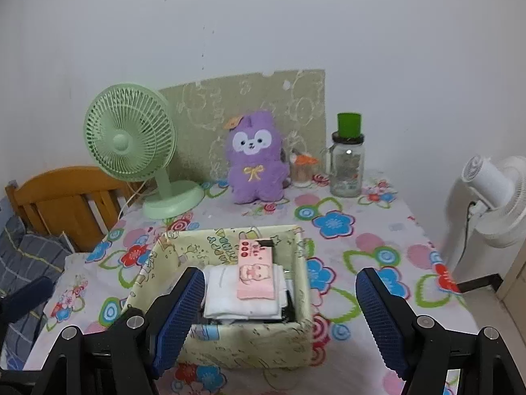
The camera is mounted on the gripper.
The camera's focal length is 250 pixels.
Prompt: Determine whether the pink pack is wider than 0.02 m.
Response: yep

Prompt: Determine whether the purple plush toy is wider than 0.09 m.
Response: yep

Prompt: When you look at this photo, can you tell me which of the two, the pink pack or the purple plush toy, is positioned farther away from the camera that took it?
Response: the purple plush toy

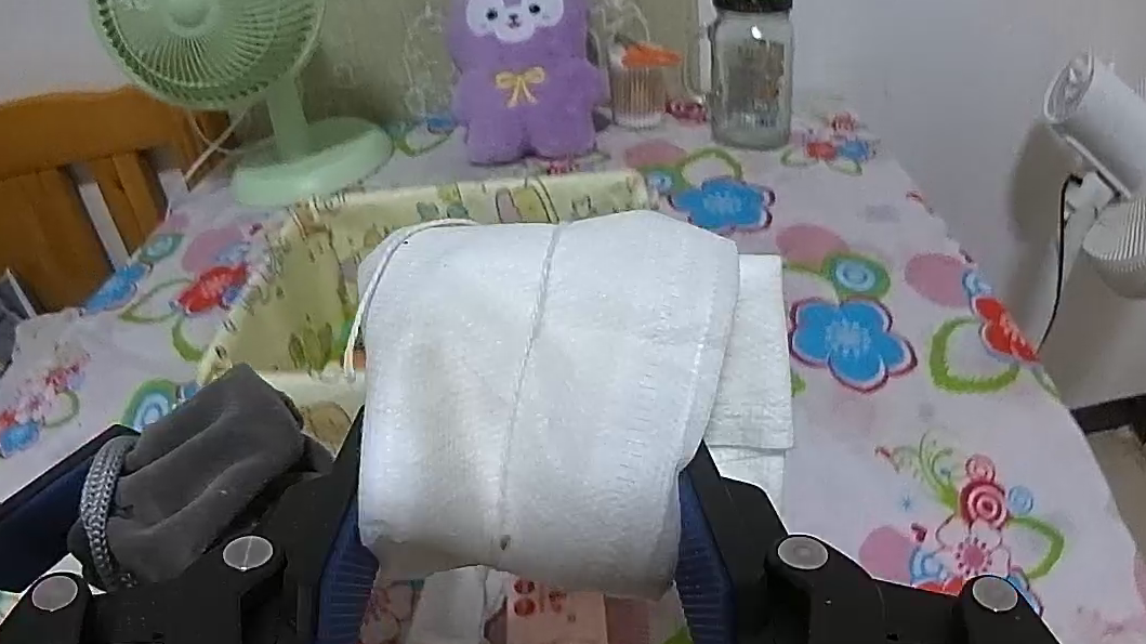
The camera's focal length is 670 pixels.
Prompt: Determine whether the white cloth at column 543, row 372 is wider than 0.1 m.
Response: nope

